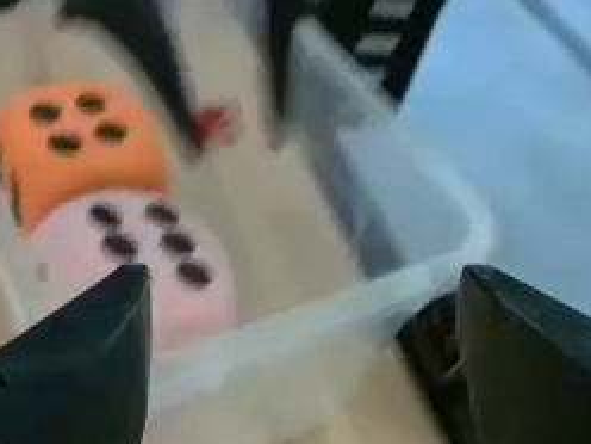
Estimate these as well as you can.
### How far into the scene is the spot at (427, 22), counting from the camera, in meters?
That's 0.81 m.

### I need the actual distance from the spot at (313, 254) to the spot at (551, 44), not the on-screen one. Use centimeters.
About 218 cm.

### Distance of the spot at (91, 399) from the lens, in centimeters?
Roughly 8 cm from the viewpoint.

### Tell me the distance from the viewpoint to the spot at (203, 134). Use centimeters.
Looks like 30 cm.

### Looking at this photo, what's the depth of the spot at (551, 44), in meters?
That's 2.46 m.

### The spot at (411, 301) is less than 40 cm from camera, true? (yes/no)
Yes.

